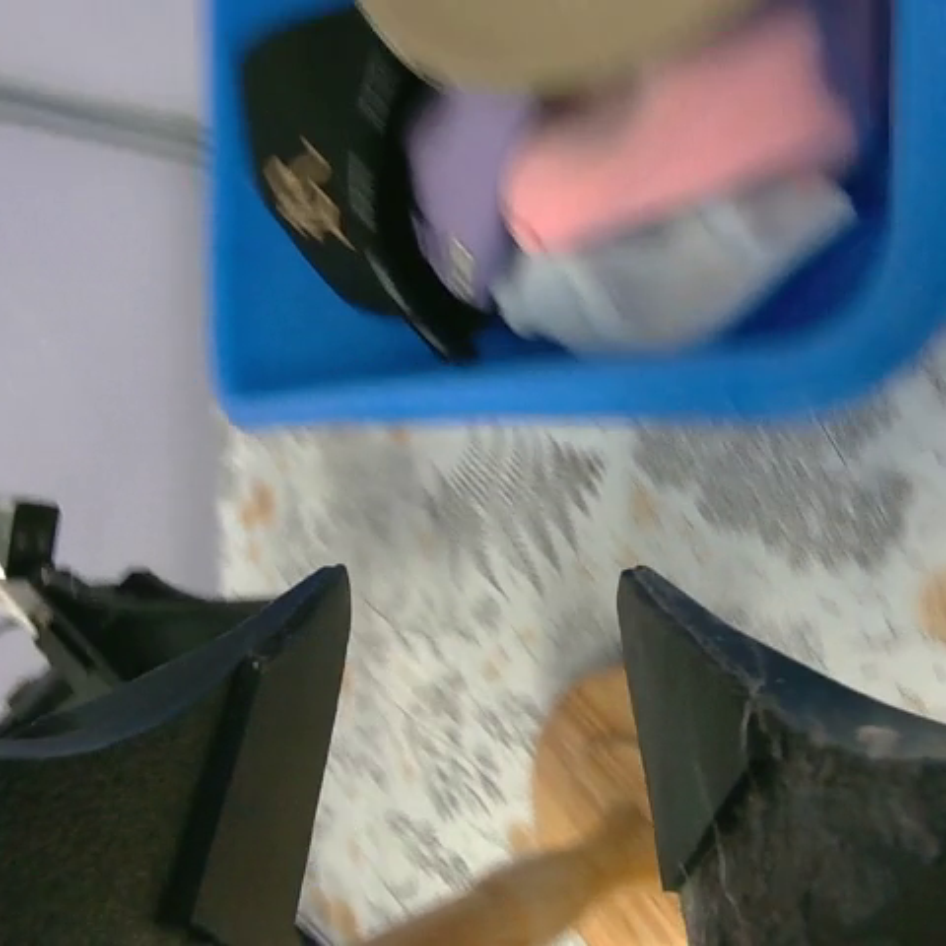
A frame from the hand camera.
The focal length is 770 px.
(1) Which way should the blue bin at (298, 359) slide to reach the farther side edge of the photo, right or left?
Solution: right
(2) Turned a quarter turn clockwise, would the tan hat at (473, 44) sit above the black cap at (330, 97) in the picture?
Solution: no
(3) Reading the picture like a line of English text, which of the tan hat at (473, 44) or the black cap at (330, 97) would you reach first?
Solution: the black cap
(4) To tow the blue bin at (298, 359) closer to the centre of the photo, which side of it should the rope be tied to, right or left?
Solution: right
